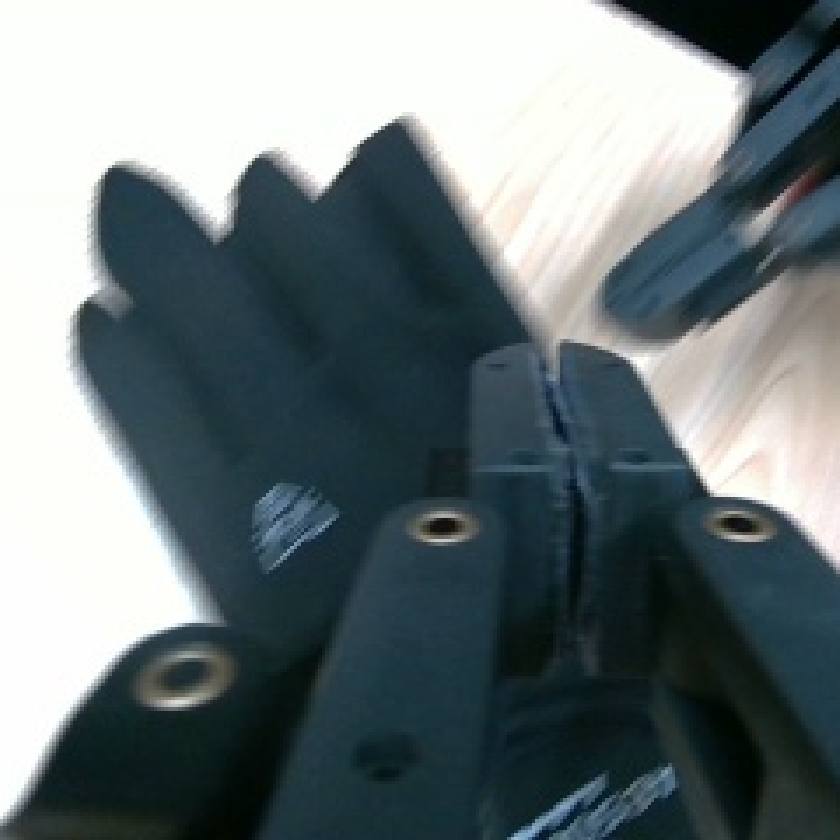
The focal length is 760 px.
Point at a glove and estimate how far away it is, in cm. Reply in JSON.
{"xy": [278, 358], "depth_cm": 20.2}
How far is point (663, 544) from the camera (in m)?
0.078
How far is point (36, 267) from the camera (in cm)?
20.7
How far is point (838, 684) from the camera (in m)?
0.055
